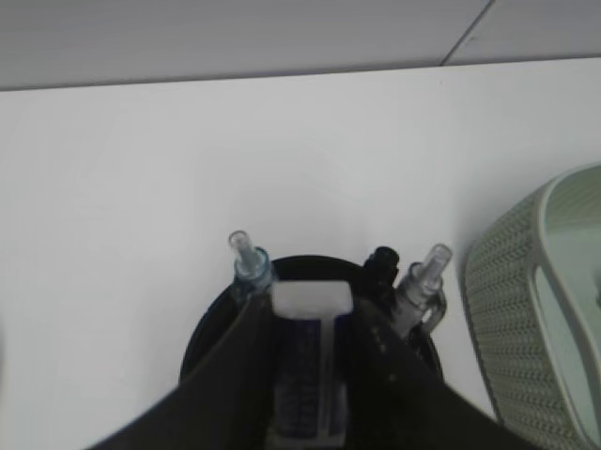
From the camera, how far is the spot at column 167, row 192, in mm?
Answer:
260 mm.
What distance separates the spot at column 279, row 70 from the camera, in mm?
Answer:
297 mm.
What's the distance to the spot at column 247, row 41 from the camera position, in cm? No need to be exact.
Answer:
26 cm.
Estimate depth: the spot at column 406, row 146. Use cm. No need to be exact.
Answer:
30 cm.
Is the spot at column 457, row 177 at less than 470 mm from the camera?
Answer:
Yes.
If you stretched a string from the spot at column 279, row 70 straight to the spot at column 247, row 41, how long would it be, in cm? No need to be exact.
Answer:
4 cm.
